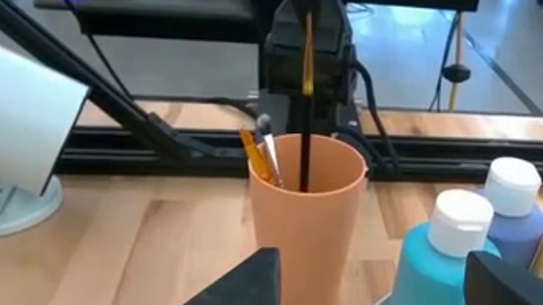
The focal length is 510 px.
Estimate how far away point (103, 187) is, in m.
0.513
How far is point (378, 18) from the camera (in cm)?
426.7
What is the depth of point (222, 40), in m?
0.878
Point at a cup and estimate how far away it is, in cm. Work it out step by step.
Pixel: (304, 224)
Endpoints: (256, 235), (355, 228)
Apparent size = sqrt((355 - 256)^2 + (235 - 228)^2) = 99 px
Physical size ≈ 6.6 cm
Distance from the camera = focal length * physical size / apparent size = 510 * 6.6 / 99 = 34.0 cm
